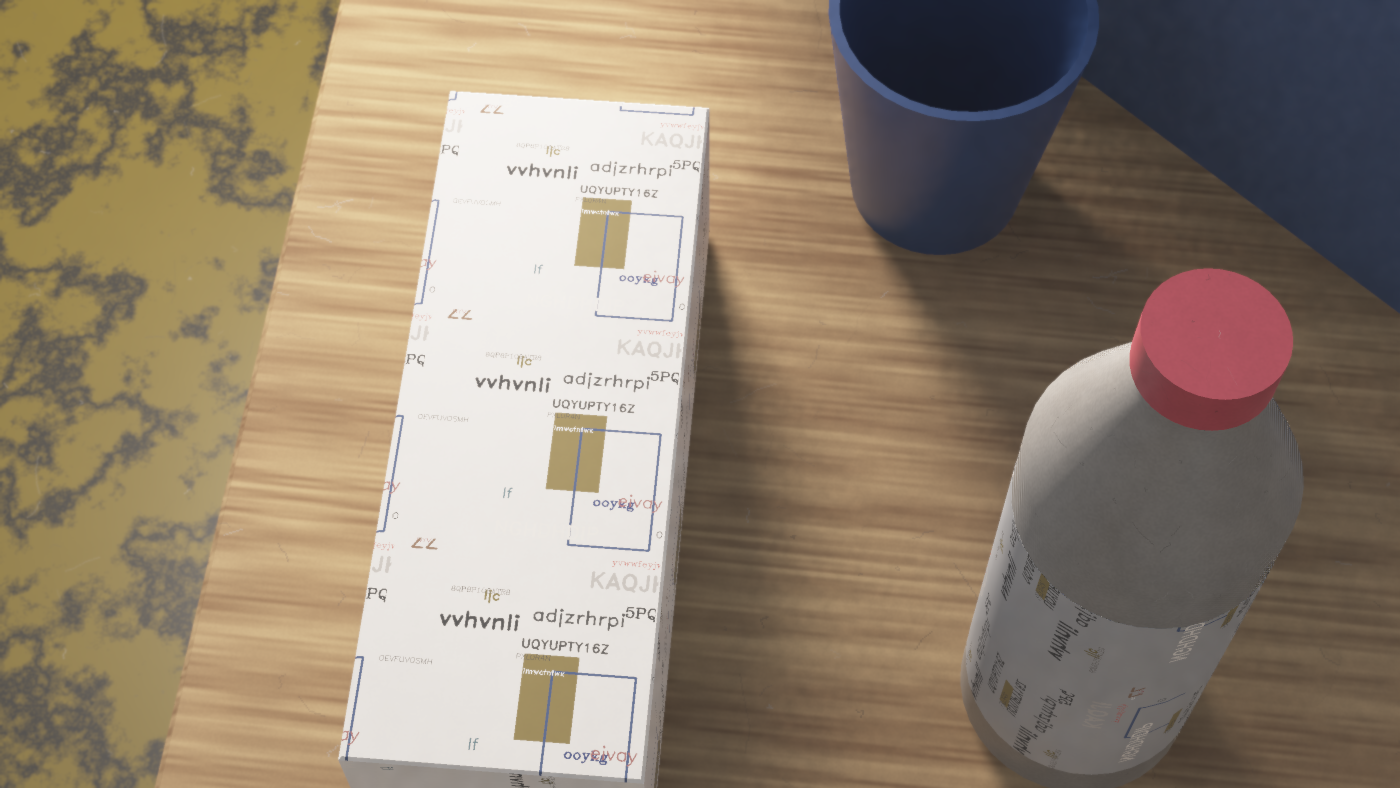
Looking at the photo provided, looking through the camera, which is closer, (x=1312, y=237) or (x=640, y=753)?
(x=640, y=753)

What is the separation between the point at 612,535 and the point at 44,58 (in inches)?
40.46

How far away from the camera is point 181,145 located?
141.9 centimetres

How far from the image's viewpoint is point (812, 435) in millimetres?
637

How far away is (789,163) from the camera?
2.240ft

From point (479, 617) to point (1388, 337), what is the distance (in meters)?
0.293

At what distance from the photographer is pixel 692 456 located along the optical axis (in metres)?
0.634

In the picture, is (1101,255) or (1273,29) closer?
(1273,29)

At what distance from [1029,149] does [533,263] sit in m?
0.145

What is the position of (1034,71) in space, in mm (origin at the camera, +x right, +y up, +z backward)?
(99, 96, -647)

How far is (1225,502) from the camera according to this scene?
45.4 centimetres

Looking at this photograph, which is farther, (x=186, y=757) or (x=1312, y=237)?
(x=1312, y=237)

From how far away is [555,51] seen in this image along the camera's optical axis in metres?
0.704

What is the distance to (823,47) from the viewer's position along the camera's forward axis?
704 millimetres

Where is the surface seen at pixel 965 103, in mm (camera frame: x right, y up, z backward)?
(83, 90, -679)

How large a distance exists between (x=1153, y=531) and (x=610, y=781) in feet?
0.478

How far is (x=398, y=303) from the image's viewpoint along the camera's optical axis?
65.9 cm
